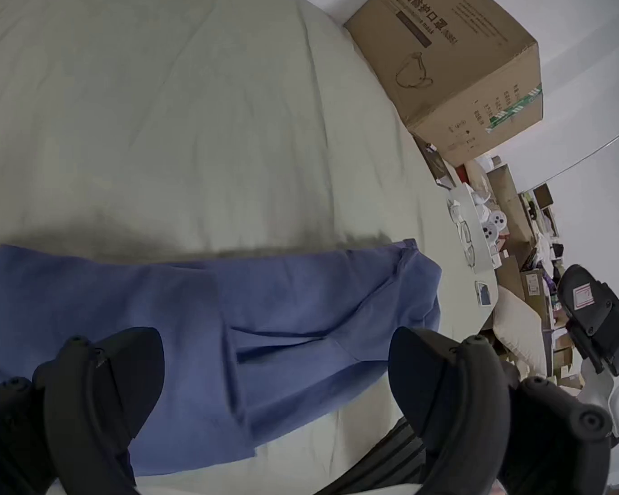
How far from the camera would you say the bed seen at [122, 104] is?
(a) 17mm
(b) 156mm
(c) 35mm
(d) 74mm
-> (b) 156mm
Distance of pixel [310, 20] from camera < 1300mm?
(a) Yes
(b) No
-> (a) Yes
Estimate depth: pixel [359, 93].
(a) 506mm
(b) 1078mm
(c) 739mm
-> (a) 506mm
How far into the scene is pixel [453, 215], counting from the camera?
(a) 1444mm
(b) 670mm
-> (b) 670mm
